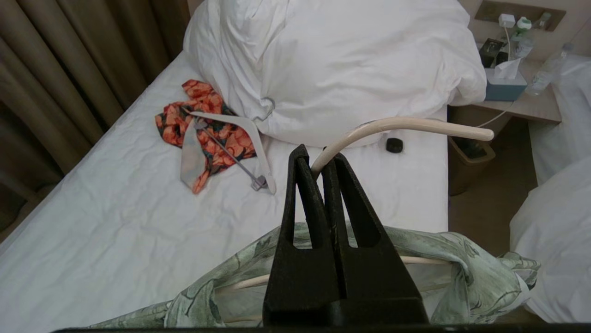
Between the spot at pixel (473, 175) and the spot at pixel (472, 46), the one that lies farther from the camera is the spot at pixel (473, 175).
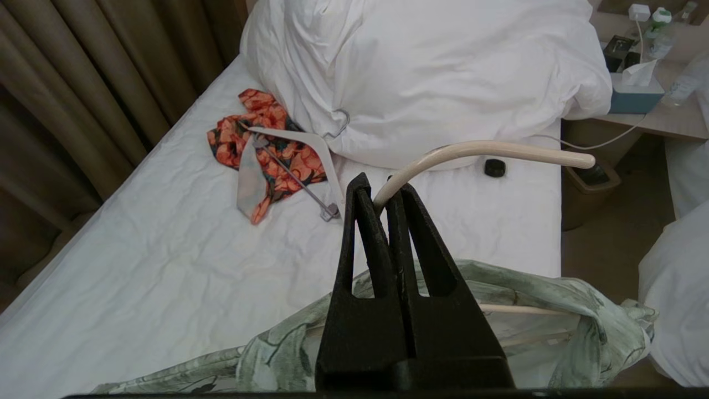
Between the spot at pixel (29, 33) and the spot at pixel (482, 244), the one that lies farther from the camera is the spot at pixel (29, 33).
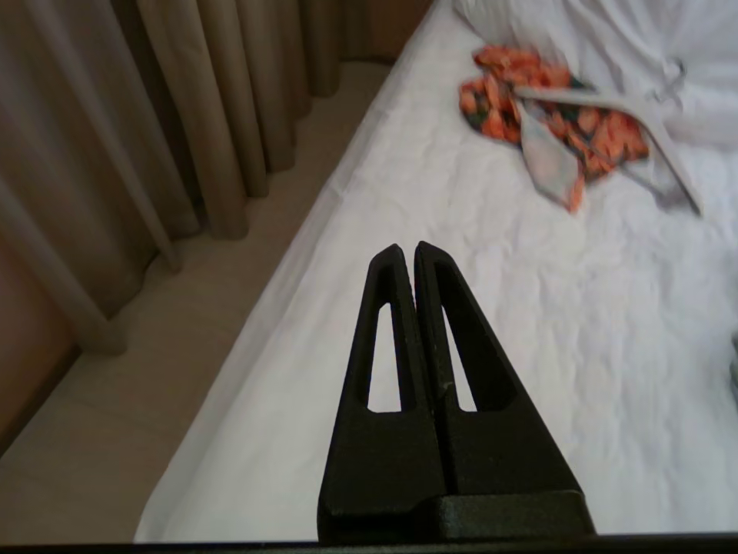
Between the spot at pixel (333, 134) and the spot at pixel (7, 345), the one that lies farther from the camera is the spot at pixel (333, 134).
